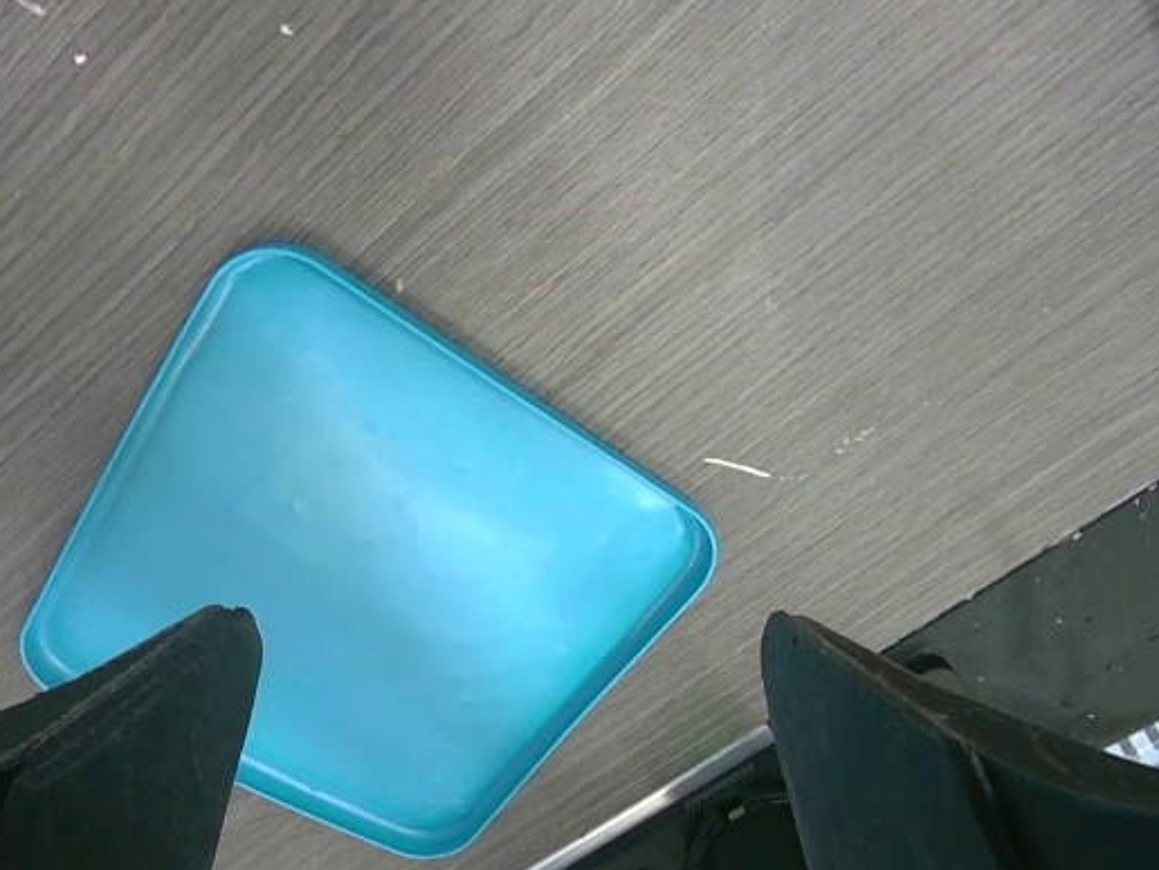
Do you know how wide the teal lid located at (391,538) is?
A) 13 cm
B) 6 cm
C) 9 cm
D) 19 cm
D)
Please report the distance between the lens and the teal lid located at (391,538).
A) 72 cm
B) 30 cm
C) 111 cm
D) 47 cm
B)
